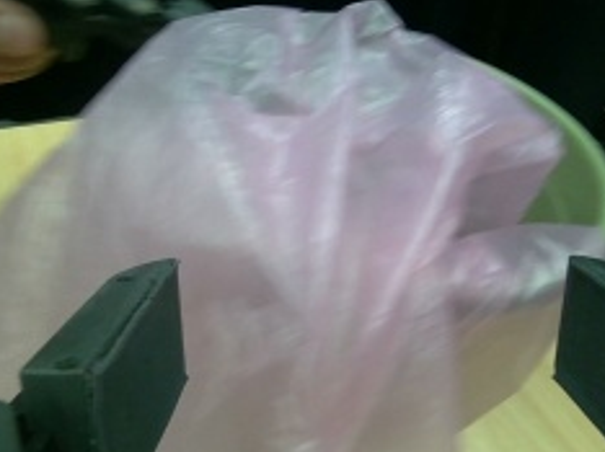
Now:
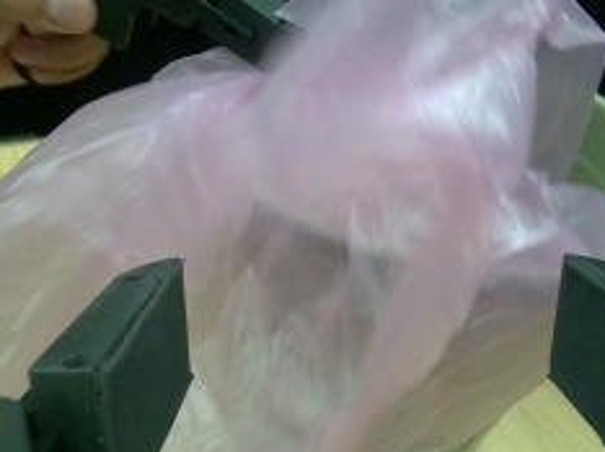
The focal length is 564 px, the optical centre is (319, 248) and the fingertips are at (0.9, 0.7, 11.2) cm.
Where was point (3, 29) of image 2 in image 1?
out of view
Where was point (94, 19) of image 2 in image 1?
[44, 39]
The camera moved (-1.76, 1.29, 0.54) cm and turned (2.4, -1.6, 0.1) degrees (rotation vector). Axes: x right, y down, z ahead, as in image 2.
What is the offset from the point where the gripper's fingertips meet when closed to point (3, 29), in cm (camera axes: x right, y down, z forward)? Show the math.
Match in image 1: out of view, so can't triangulate
Depth by eye ~ 22.7 cm
Right of the camera = (x - centre x) * depth / focal length = (3 - 319) * 22.7 / 564 = -12.7 cm
Down from the camera = (y - centre y) * depth / focal length = (29 - 248) * 22.7 / 564 = -8.8 cm
Offset = (right, down, depth) - fingertips = (-12.7, -8.8, 22.7) - (0.9, 0.7, 11.2) = (-13.6, -9.5, 11.5) cm
Between the fingers? no
